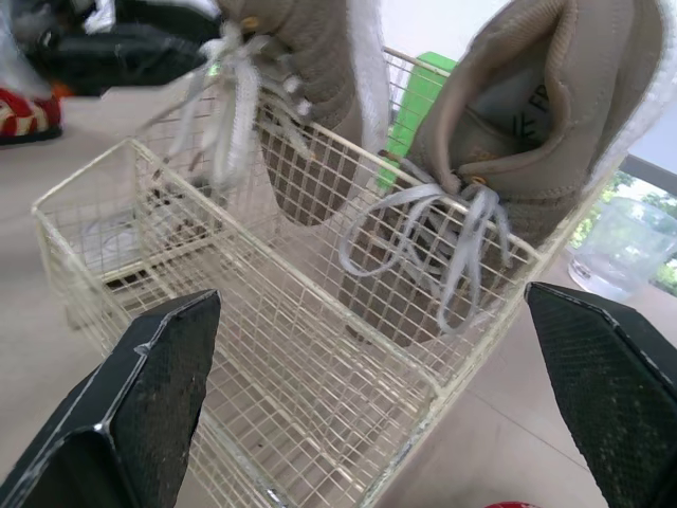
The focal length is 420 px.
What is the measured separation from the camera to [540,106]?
0.537ft

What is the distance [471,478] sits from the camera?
0.282 m

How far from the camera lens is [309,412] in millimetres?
301

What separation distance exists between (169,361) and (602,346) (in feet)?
0.250

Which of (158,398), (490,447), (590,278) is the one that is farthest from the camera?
(590,278)

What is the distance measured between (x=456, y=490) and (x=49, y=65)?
1.137 ft

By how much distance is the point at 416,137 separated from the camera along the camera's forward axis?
0.199 meters

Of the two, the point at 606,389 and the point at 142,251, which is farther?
the point at 142,251

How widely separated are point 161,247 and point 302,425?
179 mm

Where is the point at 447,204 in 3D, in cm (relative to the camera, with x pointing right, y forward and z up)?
(5.0, 18.7, 2.3)

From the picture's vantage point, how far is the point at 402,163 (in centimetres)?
20.6

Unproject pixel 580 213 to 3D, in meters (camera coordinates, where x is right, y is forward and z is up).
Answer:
(0.113, 0.191, 0.020)

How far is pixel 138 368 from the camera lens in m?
0.063

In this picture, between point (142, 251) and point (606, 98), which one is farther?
point (142, 251)

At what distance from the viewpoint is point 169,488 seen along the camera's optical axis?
69mm

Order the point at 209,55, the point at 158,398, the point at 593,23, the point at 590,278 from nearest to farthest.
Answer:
the point at 158,398 < the point at 593,23 < the point at 209,55 < the point at 590,278

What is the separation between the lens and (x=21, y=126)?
45.1 centimetres

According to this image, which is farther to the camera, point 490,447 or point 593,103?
point 490,447

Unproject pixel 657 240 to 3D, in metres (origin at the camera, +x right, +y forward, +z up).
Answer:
(0.347, 0.441, 0.016)

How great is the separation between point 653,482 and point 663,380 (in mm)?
15

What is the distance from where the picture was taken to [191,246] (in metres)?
0.354

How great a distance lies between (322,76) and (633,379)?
8.24 inches

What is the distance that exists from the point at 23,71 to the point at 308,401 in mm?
265
